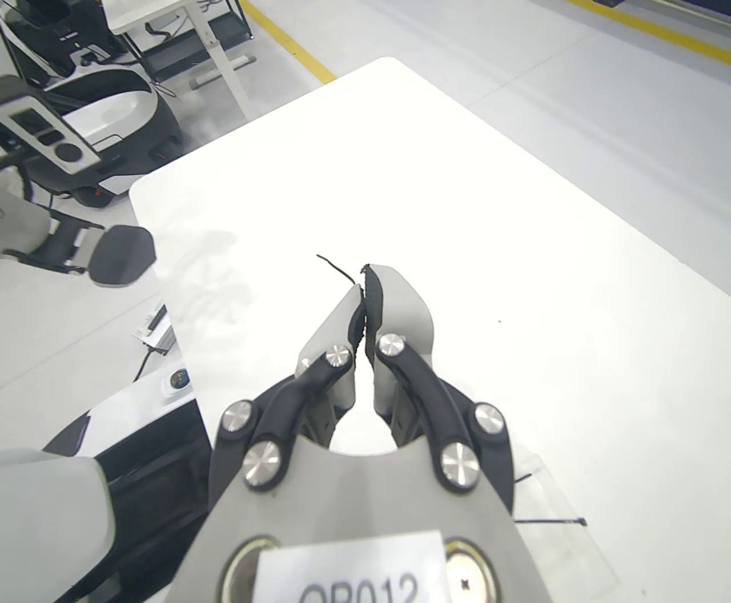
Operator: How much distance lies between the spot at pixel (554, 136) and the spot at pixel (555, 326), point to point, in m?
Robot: Close to 1.328 metres.
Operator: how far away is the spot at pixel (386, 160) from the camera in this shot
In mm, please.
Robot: About 422 millimetres from the camera.
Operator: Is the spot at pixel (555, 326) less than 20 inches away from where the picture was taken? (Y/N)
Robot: Y
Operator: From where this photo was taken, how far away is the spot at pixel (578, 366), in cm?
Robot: About 28.5 centimetres.
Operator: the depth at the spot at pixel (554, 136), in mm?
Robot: I'd say 1199 millimetres.
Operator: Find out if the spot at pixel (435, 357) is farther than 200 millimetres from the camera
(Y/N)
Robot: Y
